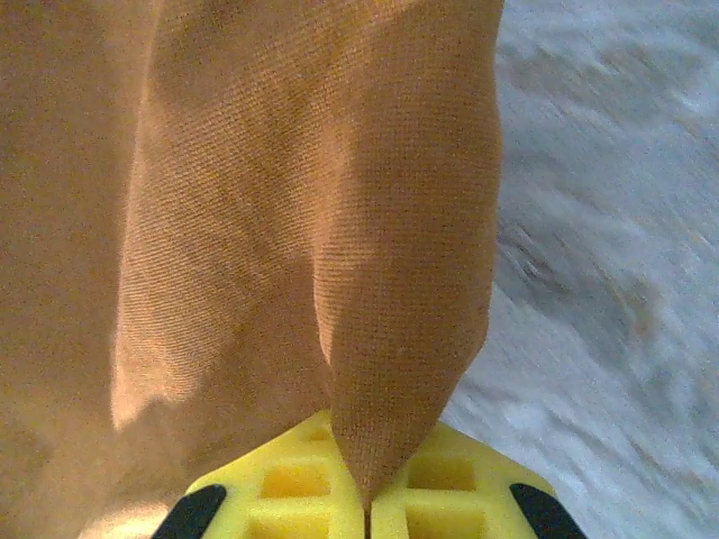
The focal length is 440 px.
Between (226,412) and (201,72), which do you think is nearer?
(201,72)

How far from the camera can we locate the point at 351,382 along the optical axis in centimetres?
7.6

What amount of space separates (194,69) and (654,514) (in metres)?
0.28

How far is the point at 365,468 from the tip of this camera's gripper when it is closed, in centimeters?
2.8

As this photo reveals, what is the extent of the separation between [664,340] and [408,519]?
0.737 ft

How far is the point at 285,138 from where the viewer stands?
0.09 m

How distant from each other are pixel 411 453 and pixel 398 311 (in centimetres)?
2.3

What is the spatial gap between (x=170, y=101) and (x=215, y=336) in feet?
0.18

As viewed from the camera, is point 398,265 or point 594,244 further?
point 594,244

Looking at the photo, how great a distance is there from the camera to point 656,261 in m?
0.23

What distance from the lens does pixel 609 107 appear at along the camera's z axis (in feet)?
0.79

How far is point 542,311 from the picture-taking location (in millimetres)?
255

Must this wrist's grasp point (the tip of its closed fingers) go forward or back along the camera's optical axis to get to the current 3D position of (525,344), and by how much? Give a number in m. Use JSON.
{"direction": "forward", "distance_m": 0.165}

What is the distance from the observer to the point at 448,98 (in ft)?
0.24

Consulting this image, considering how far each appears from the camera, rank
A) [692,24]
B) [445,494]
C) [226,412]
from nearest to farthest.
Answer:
1. [445,494]
2. [226,412]
3. [692,24]

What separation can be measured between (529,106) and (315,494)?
0.26 metres

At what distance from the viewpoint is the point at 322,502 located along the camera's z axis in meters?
0.06

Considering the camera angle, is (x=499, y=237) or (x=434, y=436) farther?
(x=499, y=237)

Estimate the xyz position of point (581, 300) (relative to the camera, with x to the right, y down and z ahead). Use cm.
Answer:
(12.4, 1.7, 24.5)

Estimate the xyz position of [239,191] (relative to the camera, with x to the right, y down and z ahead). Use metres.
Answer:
(-0.027, -0.017, 0.097)

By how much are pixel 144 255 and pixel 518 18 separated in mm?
269

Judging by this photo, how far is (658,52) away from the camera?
0.758 ft

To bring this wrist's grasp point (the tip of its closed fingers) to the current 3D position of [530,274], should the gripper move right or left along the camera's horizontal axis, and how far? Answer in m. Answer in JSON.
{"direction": "right", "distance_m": 0.099}

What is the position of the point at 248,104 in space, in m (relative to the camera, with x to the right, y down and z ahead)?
(-0.023, -0.034, 0.090)

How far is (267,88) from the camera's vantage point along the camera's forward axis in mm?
89

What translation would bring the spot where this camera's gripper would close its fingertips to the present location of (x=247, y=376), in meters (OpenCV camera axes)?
(-0.030, -0.008, 0.020)

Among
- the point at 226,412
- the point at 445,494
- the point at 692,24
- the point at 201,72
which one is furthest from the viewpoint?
the point at 692,24
